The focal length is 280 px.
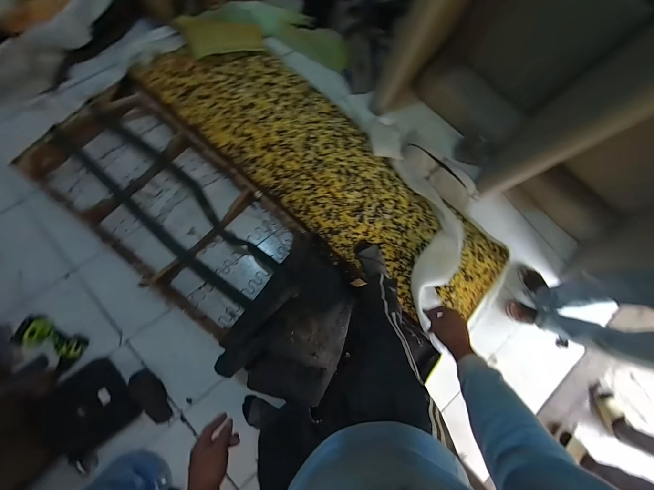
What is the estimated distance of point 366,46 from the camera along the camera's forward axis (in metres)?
1.491

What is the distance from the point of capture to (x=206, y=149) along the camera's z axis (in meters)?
1.261

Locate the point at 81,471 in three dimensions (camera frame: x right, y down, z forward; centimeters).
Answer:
(-91.0, 83.9, 102.7)

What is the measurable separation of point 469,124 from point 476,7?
49.4 centimetres

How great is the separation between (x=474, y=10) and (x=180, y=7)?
130.9 centimetres

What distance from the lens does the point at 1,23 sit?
1186mm

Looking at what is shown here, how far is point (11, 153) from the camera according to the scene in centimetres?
125.1

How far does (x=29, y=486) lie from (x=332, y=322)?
107.4 cm

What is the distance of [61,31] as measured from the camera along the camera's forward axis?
1.268 m

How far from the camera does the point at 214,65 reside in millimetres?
1294

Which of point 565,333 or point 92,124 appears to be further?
point 565,333

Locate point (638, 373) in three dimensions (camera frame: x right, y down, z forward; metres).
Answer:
(1.691, 0.700, 1.498)

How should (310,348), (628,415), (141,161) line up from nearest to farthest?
(310,348) < (141,161) < (628,415)

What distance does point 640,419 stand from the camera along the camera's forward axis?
4.817 ft

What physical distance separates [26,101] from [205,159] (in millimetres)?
878

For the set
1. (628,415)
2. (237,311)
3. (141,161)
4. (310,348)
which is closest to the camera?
(310,348)

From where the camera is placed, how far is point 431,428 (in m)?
0.500

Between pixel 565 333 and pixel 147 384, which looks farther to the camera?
pixel 565 333

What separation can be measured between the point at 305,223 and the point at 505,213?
1207 millimetres

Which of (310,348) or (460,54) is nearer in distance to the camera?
(310,348)

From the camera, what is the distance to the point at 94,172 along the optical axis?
1.193 m

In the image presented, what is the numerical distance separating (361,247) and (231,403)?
0.909 metres

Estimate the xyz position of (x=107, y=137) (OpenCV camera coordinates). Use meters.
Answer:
(-0.995, -0.487, 1.254)
